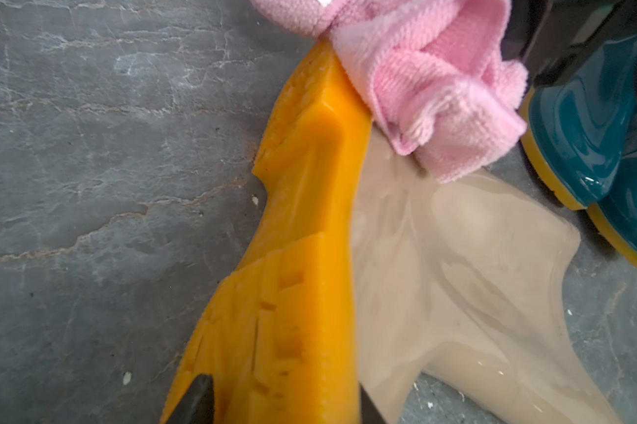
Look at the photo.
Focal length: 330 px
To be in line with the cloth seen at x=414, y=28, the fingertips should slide 4.9 cm to the right.
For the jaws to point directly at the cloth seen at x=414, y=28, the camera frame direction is up.
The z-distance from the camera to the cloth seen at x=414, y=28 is 11.7 cm.
